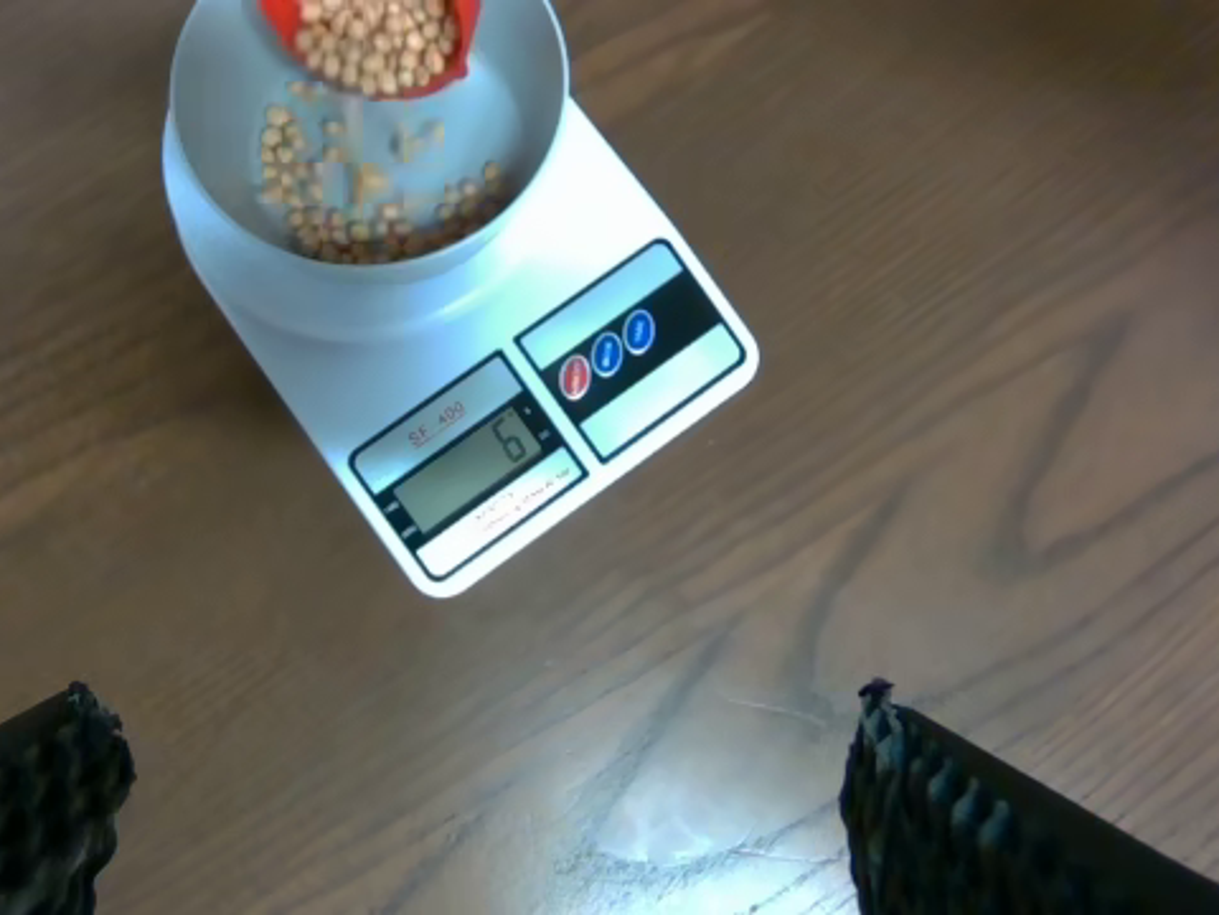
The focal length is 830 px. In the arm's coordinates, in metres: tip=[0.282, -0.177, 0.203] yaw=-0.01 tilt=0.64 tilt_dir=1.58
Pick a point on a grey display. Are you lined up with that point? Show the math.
Grey display: pixel (499, 446)
Spot straight below the gripper: (495, 653)
Gap right in the image ≈ 0.001 m
Gap up in the image ≈ 0.073 m
Image right, in the arm's axes = (cos(yaw), sin(yaw)) = (cos(-0.01), sin(-0.01)) = (1.000, -0.010)
Image up, in the arm's axes = (-sin(yaw), cos(yaw)) = (0.010, 1.000)
Move = gap right · image right + gap up · image up = 0.001 · (1.000, -0.010) + 0.073 · (0.010, 1.000) = (0.002, 0.073) m
Target = tip + move = (0.282, -0.177) + (0.002, 0.073) = (0.284, -0.104) m
Distance to move = √(0.002² + 0.073²) = 0.073 m
Lined up (within 0.02 m)? 0.073 ≥ 0.02, so no
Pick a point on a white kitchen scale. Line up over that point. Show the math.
White kitchen scale: pixel (488, 382)
Spot straight below the gripper: (495, 653)
Gap right in the image ≈ -0.003 m
Gap up in the image ≈ 0.096 m
Image right, in the arm's axes = (cos(yaw), sin(yaw)) = (cos(-0.01), sin(-0.01)) = (1.000, -0.010)
Image up, in the arm's axes = (-sin(yaw), cos(yaw)) = (0.010, 1.000)
Move = gap right · image right + gap up · image up = -0.003 · (1.000, -0.010) + 0.096 · (0.010, 1.000) = (-0.002, 0.096) m
Target = tip + move = (0.282, -0.177) + (-0.002, 0.096) = (0.280, -0.081) m
Distance to move = √((-0.002)² + 0.096²) = 0.096 m
Lined up to begin with (within 0.02 m)? 0.096 ≥ 0.02, so no
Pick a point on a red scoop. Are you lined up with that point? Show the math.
Red scoop: pixel (448, 77)
Spot straight below the gripper: (495, 653)
Gap right in the image ≈ -0.015 m
Gap up in the image ≈ 0.168 m
Image right, in the arm's axes = (cos(yaw), sin(yaw)) = (cos(-0.01), sin(-0.01)) = (1.000, -0.010)
Image up, in the arm's axes = (-sin(yaw), cos(yaw)) = (0.010, 1.000)
Move = gap right · image right + gap up · image up = -0.015 · (1.000, -0.010) + 0.168 · (0.010, 1.000) = (-0.013, 0.168) m
Target = tip + move = (0.282, -0.177) + (-0.013, 0.168) = (0.269, -0.009) m
Distance to move = √((-0.013)² + 0.168²) = 0.169 m
Lined up (within 0.02 m)? 0.169 ≥ 0.02, so no
